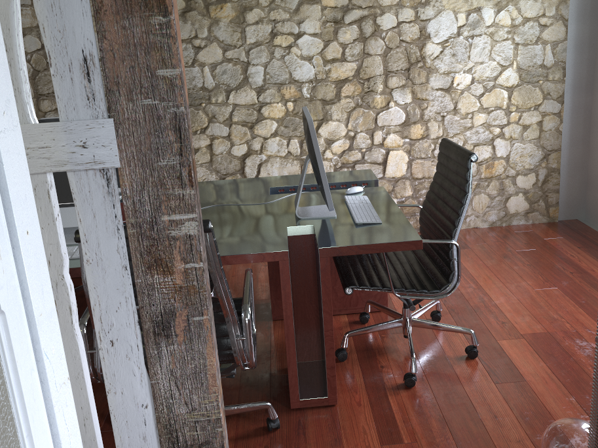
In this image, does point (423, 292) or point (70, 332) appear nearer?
point (70, 332)

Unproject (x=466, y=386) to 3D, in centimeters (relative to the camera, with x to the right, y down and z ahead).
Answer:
(75, 73, 261)

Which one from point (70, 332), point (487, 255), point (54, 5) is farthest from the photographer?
point (487, 255)

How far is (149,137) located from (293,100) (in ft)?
9.60

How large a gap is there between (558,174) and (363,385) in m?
2.73

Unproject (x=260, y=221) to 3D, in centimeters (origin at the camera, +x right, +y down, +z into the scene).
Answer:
(-18, -1, 271)

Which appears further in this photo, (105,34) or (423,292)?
(423,292)

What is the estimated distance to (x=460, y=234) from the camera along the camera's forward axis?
14.6 ft

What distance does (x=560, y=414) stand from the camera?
239 cm

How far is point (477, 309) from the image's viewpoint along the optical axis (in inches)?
130

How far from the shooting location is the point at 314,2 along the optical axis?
3.99 metres

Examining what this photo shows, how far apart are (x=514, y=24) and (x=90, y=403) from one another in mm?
3804

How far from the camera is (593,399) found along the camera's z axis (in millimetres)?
1671

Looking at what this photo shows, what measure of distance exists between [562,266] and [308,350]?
1956mm

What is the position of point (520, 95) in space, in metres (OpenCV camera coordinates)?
(1.66, -0.97, 4.26)

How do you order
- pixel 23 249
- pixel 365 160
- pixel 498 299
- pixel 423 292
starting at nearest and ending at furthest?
1. pixel 23 249
2. pixel 423 292
3. pixel 498 299
4. pixel 365 160

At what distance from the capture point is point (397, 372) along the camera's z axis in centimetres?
276

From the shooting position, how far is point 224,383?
2.78m

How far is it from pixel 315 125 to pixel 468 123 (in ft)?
3.81

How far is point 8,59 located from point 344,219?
163cm

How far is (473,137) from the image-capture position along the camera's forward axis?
435cm

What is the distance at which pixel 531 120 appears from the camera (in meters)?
4.32

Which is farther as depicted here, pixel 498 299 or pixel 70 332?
pixel 498 299
